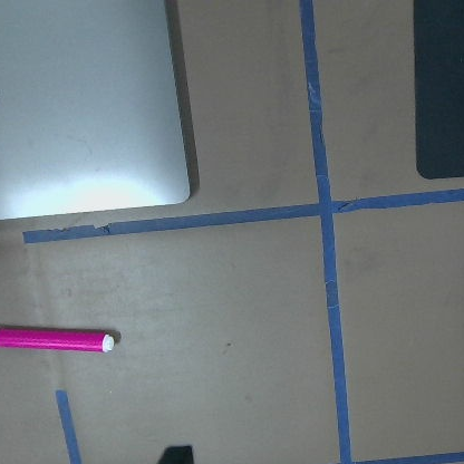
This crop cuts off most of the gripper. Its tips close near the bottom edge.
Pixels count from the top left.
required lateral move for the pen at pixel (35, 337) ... Left.
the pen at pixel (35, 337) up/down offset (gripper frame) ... Down by 31 mm.
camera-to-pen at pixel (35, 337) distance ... 436 mm.
